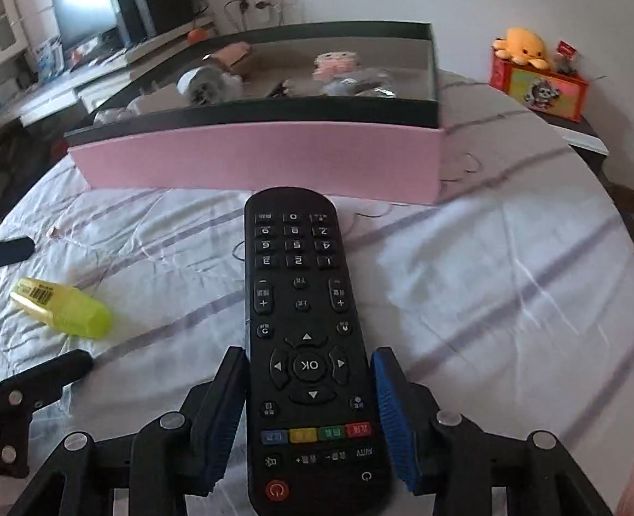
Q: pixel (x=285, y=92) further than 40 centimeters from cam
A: No
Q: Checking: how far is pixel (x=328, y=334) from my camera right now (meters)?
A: 0.117 meters
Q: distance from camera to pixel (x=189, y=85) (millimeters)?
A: 230 millimeters
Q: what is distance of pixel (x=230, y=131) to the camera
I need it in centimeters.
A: 16.9 centimeters
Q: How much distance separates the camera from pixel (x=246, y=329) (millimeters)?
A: 119 millimeters
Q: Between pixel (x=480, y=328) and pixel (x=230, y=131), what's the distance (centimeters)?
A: 15.4 centimeters
